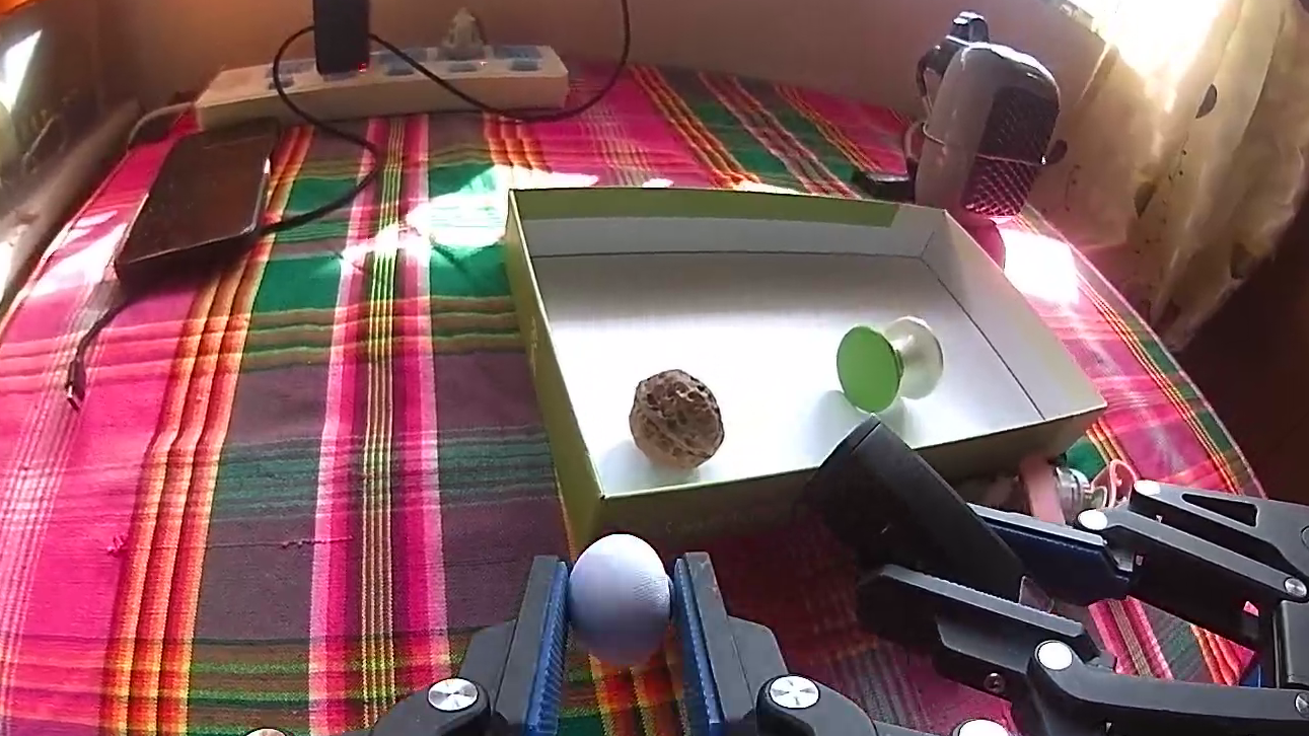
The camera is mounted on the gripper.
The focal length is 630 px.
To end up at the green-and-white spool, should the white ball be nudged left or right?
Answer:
right
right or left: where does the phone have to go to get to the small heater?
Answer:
right
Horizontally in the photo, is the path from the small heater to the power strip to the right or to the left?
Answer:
left
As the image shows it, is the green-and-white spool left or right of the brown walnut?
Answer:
right
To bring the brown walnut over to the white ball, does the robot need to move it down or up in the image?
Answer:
down
